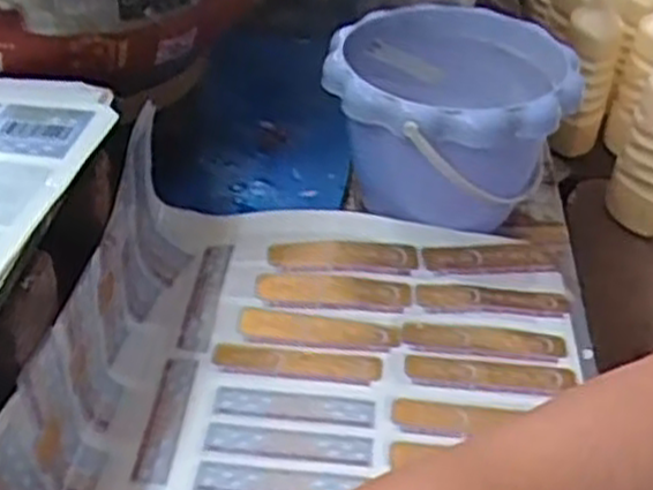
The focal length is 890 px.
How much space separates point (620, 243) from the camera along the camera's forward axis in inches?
41.69

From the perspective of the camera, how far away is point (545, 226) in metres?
0.606

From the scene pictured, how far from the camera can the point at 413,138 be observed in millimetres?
500

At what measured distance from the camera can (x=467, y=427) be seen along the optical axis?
470mm

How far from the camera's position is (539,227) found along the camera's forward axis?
0.603 meters

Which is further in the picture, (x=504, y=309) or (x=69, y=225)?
(x=504, y=309)

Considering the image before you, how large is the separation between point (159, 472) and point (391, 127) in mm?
227

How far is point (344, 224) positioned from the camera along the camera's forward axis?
0.555m

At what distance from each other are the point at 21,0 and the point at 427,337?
0.283 meters

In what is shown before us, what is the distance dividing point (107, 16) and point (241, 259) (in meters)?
0.165

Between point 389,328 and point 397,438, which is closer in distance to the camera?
point 397,438

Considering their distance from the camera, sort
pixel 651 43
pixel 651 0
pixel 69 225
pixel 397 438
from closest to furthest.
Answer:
1. pixel 69 225
2. pixel 397 438
3. pixel 651 43
4. pixel 651 0

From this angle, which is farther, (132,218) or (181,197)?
(181,197)

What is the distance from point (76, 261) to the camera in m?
0.409

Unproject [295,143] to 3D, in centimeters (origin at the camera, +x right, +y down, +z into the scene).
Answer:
(-2.4, -7.8, 68.4)

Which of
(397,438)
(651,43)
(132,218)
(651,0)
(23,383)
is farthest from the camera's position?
(651,0)

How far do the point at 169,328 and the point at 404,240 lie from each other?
6.16 inches

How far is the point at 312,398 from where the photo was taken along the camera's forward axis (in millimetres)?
473

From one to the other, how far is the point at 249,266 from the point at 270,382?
0.276ft

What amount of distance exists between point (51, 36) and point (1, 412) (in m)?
0.200

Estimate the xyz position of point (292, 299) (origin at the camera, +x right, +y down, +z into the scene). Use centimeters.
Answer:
(-2.0, 3.2, 52.6)

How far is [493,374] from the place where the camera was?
49.7cm

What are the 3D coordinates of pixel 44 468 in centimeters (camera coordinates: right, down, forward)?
(-12.5, 9.9, 39.7)
